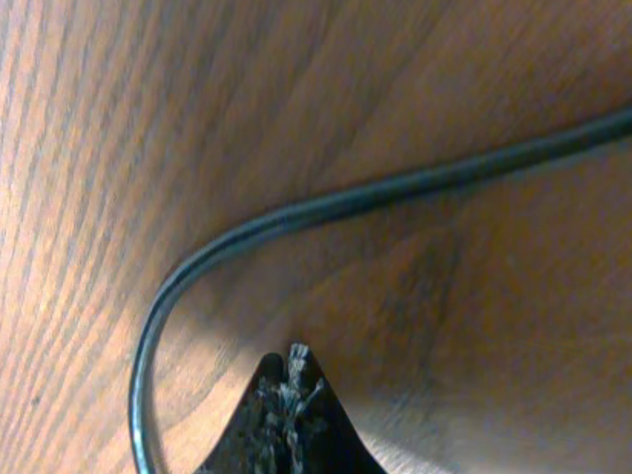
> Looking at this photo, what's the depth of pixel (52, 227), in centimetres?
Approximately 11.4 centimetres.
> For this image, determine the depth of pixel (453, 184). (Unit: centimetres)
About 7.1 centimetres.
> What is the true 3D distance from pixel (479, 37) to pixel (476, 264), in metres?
roughly 0.031 metres
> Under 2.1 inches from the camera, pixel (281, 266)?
No.
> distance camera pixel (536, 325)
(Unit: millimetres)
Close to 74 millimetres.
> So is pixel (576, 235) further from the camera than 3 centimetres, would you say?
Yes.
